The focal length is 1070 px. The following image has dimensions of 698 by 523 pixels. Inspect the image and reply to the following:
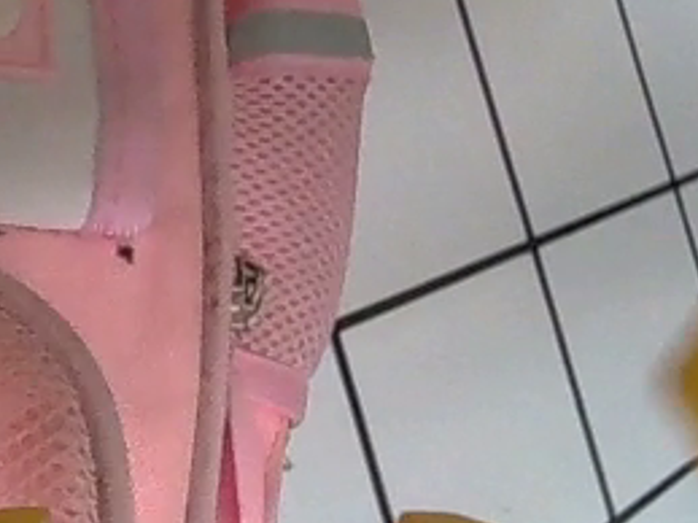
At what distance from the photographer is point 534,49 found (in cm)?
40.1

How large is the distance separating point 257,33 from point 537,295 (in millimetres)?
199

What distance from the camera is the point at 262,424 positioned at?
0.21 metres

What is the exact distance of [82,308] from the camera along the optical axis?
0.17 m

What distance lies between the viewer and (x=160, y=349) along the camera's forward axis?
179mm

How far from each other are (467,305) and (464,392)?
28 mm

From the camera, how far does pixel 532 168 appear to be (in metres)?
0.39

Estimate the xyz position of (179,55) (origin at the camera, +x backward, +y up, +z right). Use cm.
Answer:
(-19.1, 3.8, -3.1)

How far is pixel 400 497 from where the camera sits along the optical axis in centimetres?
32.3

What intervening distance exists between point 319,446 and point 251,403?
10.3 cm

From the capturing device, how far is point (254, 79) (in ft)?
0.67

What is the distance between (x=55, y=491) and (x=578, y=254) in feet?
0.93

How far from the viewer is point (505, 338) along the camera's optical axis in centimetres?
36.6

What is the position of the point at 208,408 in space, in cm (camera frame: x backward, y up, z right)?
(-18.4, -2.5, -2.4)

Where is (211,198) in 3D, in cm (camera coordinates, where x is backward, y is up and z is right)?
(-19.1, 1.1, -2.5)

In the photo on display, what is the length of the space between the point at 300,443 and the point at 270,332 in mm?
99

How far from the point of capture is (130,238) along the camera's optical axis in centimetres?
17.7
